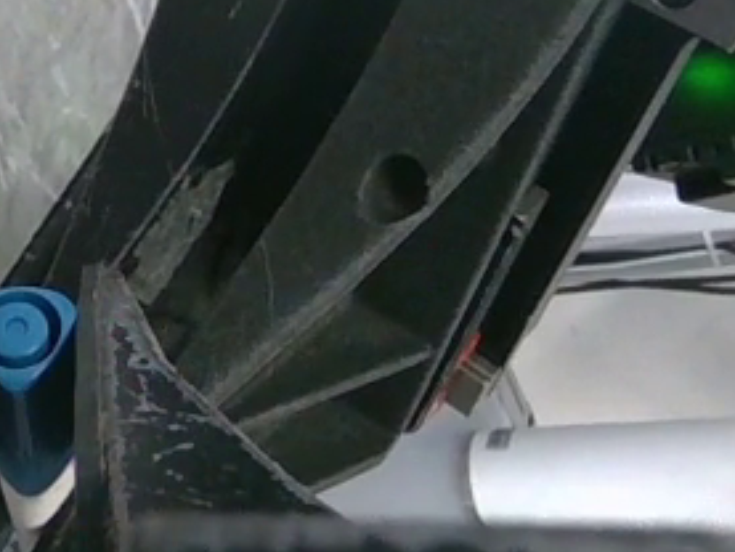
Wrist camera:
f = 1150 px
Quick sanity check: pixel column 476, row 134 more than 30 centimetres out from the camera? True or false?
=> False.
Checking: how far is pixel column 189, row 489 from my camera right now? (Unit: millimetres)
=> Roughly 79 millimetres.
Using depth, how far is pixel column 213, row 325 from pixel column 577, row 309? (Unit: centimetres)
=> approx 84.6 centimetres
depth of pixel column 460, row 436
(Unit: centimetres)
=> Approximately 86.4 centimetres.
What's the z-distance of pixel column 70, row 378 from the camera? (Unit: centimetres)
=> It's roughly 10.0 centimetres from the lens.
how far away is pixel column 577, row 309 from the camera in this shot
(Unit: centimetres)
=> I'd estimate 98.1 centimetres.
